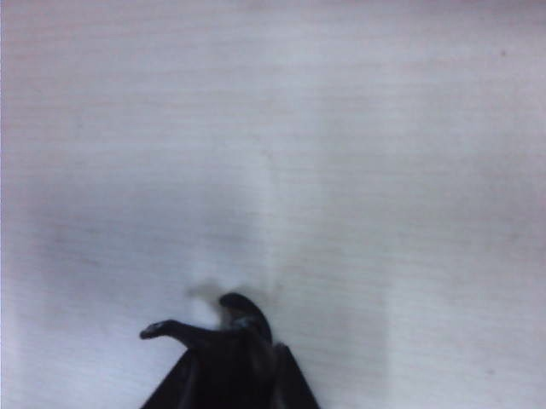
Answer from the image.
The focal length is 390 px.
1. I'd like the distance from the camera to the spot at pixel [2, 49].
11.0 cm
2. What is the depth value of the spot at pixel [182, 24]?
9.8 cm
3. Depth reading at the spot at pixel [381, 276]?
9.4 cm
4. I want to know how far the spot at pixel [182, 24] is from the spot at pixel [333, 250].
6.8 cm
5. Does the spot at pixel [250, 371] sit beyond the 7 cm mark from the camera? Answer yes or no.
yes
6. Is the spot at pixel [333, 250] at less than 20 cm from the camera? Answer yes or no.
yes
